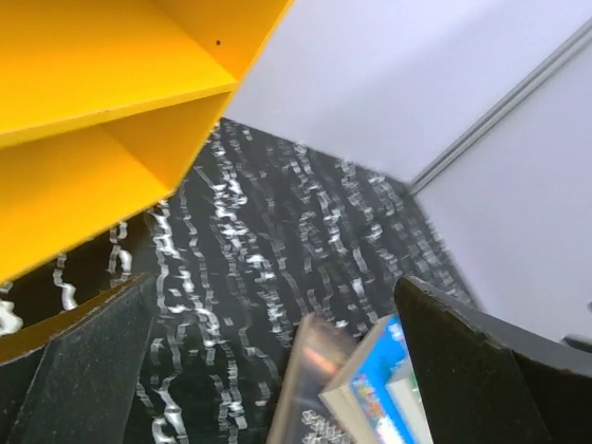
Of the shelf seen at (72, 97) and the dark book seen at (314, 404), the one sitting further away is the dark book.
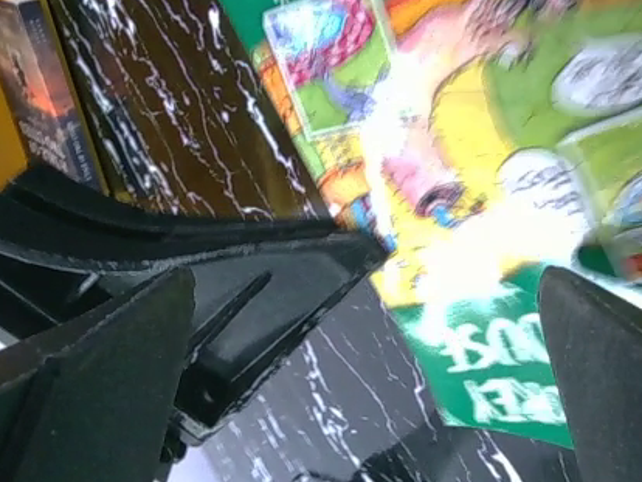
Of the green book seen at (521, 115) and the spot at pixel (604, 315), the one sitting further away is the green book seen at (521, 115).
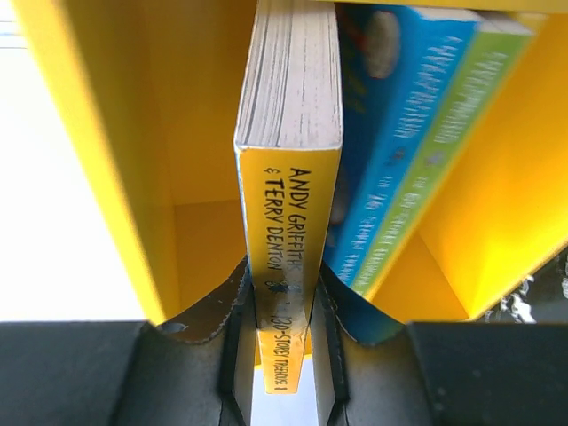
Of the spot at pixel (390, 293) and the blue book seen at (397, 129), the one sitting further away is the spot at pixel (390, 293).
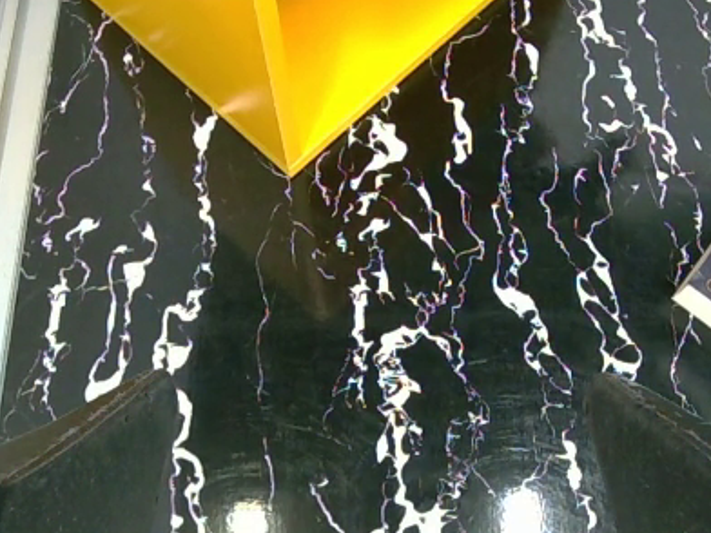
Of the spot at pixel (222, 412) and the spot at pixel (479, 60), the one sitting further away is the spot at pixel (479, 60).
